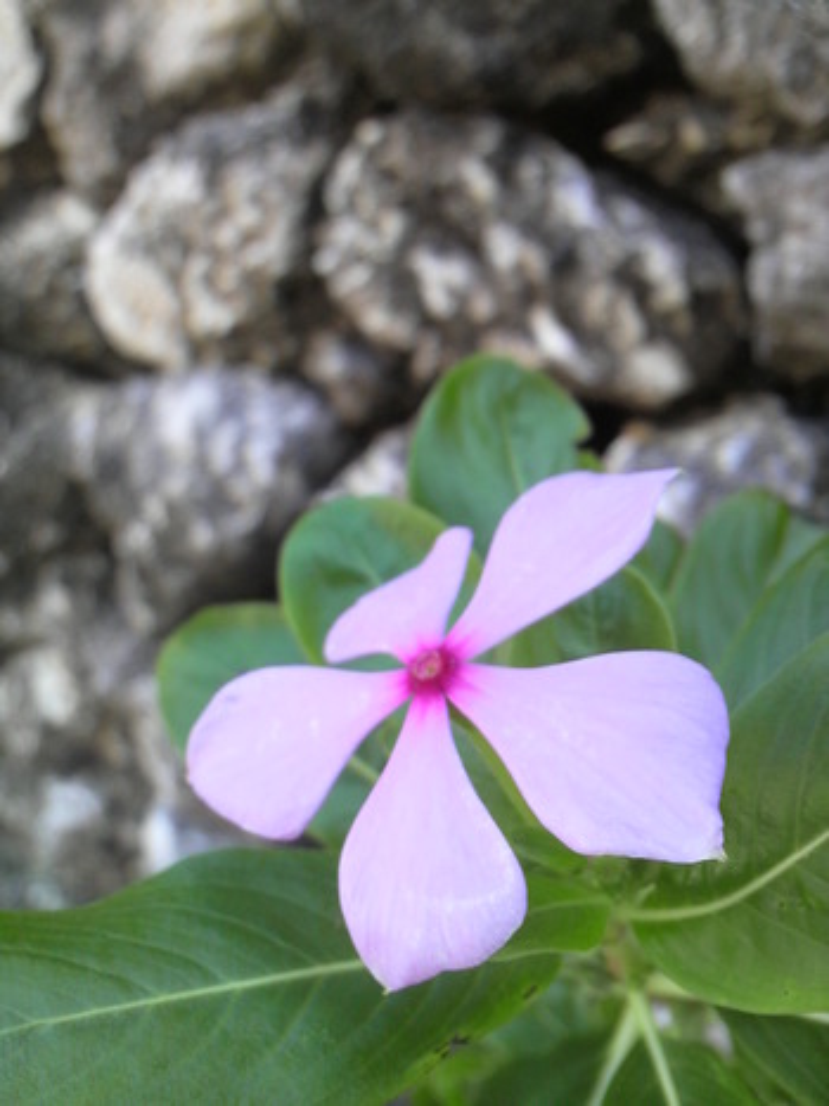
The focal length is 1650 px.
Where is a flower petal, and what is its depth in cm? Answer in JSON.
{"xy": [427, 863], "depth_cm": 12.6}
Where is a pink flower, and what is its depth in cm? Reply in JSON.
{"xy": [531, 718], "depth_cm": 13.0}
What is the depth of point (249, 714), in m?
0.137
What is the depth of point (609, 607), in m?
0.155
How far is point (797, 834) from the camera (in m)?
0.139
